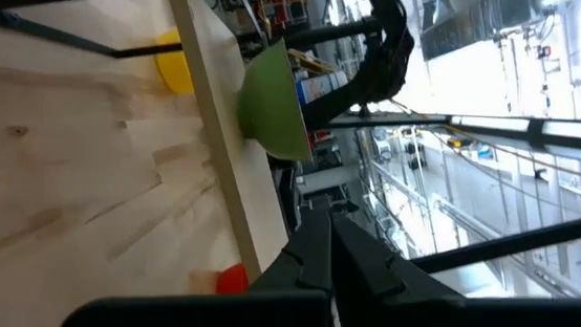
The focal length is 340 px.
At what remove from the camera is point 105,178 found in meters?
0.33

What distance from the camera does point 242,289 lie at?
526mm

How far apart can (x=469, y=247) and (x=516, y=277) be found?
2786 mm

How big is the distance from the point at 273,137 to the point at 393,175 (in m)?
3.47

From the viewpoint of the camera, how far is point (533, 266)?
8.684 ft

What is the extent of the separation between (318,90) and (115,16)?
2.576ft

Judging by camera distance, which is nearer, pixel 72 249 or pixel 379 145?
pixel 72 249

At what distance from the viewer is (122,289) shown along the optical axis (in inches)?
12.38

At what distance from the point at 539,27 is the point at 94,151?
9.003 ft

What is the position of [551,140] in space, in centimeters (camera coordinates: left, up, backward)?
(-142.4, 12.4, -179.2)

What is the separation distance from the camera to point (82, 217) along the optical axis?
0.29 m

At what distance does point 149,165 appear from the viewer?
0.43 m

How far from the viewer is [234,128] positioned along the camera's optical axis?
282mm

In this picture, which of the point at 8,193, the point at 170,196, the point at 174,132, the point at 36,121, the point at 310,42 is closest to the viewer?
the point at 8,193

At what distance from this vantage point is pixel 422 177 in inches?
136.55

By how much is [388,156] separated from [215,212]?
318.7 cm

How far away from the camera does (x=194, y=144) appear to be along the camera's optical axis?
601 mm

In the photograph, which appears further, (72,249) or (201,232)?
(201,232)

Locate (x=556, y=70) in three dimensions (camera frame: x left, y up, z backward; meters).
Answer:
(-1.730, 0.605, -2.136)

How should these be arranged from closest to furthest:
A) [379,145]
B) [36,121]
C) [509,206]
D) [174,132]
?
1. [36,121]
2. [174,132]
3. [509,206]
4. [379,145]

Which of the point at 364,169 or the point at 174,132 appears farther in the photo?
the point at 364,169

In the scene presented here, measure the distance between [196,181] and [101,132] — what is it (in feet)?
0.77

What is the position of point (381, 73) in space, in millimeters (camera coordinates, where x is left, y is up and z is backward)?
(-186, 184, -692)
